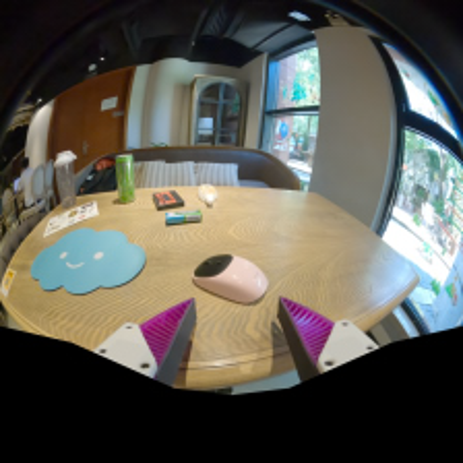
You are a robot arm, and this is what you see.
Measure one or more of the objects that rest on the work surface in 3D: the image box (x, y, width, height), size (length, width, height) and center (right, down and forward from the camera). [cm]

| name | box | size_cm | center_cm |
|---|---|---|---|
| pink computer mouse | [192, 254, 77, 50] | [9.9, 4.9, 3.4] | [-0.2, 6.5, 24.1] |

